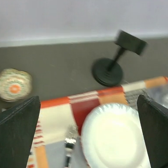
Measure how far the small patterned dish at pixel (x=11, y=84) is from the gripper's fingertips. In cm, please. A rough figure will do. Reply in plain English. 36 centimetres from the fingertips.
